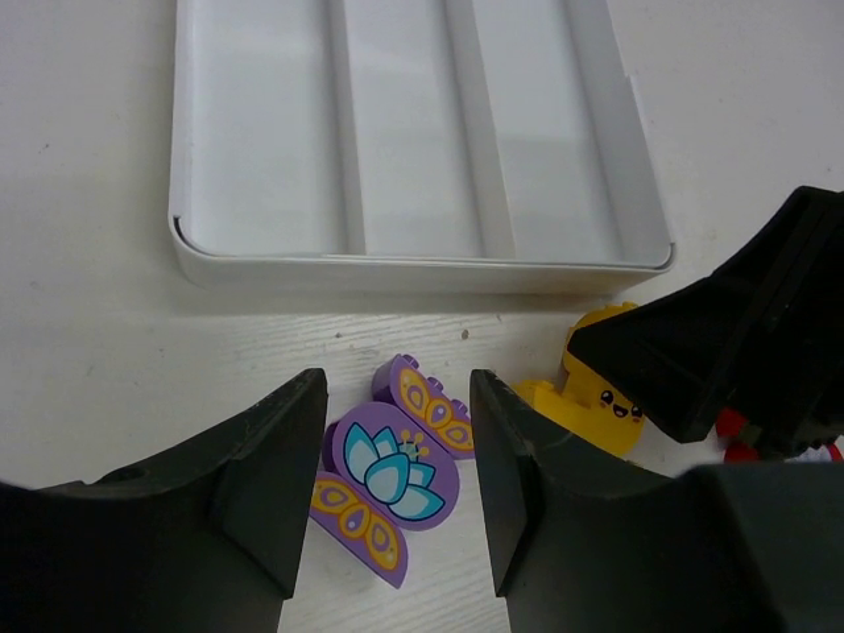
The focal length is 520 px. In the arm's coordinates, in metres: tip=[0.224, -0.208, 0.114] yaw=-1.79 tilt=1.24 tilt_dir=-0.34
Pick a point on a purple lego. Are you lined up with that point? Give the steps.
Purple lego: pixel (376, 447)
Going straight down, the gripper lands at: (350, 419)
Offset right in the picture: about 0.012 m
Offset up in the picture: about -0.012 m
Picture right, in the arm's axes = (cos(yaw), sin(yaw)) = (cos(-1.79), sin(-1.79)) = (-0.217, -0.976)
Picture up, in the arm's axes = (-sin(yaw), cos(yaw)) = (0.976, -0.217)
Move = offset right * picture right + offset up * picture up = 0.012 * (-0.217, -0.976) + (-0.012) * (0.976, -0.217) = (-0.014, -0.009) m
Target = tip + move = (0.224, -0.208) + (-0.014, -0.009) = (0.210, -0.217) m
Length of the move = sqrt((-0.014)^2 + (-0.009)^2) = 0.017 m
Lined up (within 0.02 m)? 0.017 < 0.02, so yes
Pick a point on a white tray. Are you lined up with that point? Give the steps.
White tray: pixel (391, 145)
Going straight down, the gripper lands at: (350, 419)
Offset right in the picture: about 0.021 m
Offset up in the picture: about 0.160 m
Picture right, in the arm's axes = (cos(yaw), sin(yaw)) = (cos(-1.79), sin(-1.79)) = (-0.217, -0.976)
Picture up, in the arm's axes = (-sin(yaw), cos(yaw)) = (0.976, -0.217)
Move = offset right * picture right + offset up * picture up = 0.021 * (-0.217, -0.976) + 0.160 * (0.976, -0.217) = (0.152, -0.055) m
Target = tip + move = (0.224, -0.208) + (0.152, -0.055) = (0.376, -0.263) m
Length of the move = sqrt(0.152^2 + (-0.055)^2) = 0.162 m
Lined up (within 0.02 m)? 0.162 >= 0.02, so no
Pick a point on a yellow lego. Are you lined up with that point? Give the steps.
Yellow lego: pixel (590, 408)
Going straight down, the gripper lands at: (350, 419)
Offset right in the picture: about 0.120 m
Offset up in the picture: about 0.010 m
Picture right, in the arm's axes = (cos(yaw), sin(yaw)) = (cos(-1.79), sin(-1.79)) = (-0.217, -0.976)
Picture up, in the arm's axes = (-sin(yaw), cos(yaw)) = (0.976, -0.217)
Move = offset right * picture right + offset up * picture up = 0.120 * (-0.217, -0.976) + 0.010 * (0.976, -0.217) = (-0.016, -0.119) m
Target = tip + move = (0.224, -0.208) + (-0.016, -0.119) = (0.208, -0.327) m
Length of the move = sqrt((-0.016)^2 + (-0.119)^2) = 0.120 m
Lined up (within 0.02 m)? 0.120 >= 0.02, so no
